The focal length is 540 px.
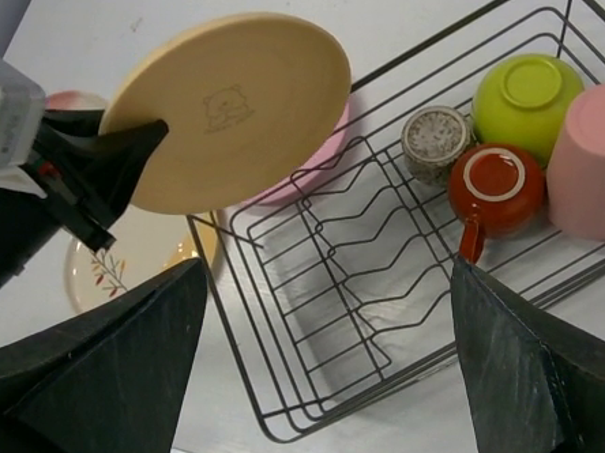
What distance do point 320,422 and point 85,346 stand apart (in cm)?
40.4

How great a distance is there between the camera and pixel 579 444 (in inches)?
2.57

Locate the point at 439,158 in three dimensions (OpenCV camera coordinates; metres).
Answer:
(0.125, -0.062, 0.479)

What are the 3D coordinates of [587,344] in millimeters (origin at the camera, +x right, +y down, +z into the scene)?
(47, 19, 84)

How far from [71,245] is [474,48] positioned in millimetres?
534

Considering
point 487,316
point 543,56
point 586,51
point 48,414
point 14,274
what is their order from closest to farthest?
point 48,414, point 487,316, point 14,274, point 543,56, point 586,51

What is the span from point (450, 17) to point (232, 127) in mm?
333

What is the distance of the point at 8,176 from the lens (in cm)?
26.9

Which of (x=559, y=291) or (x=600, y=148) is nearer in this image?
(x=600, y=148)

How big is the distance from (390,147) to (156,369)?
0.489 m

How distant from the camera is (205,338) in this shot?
58.1cm

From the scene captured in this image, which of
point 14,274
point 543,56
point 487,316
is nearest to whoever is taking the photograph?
point 487,316

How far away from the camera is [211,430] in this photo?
1.786 feet

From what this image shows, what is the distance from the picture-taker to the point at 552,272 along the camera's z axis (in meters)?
0.468

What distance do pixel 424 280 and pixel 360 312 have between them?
7.0 cm

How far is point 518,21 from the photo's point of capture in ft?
1.810

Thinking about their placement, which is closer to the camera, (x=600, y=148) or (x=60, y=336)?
(x=60, y=336)

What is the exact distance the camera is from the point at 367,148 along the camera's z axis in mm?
583

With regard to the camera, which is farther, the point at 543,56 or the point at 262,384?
the point at 262,384

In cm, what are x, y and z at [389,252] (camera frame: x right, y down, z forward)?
(8.7, 2.6, 53.3)

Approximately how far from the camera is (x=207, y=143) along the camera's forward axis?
43.0 cm

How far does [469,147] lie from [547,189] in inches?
3.20

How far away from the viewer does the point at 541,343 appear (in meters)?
0.085
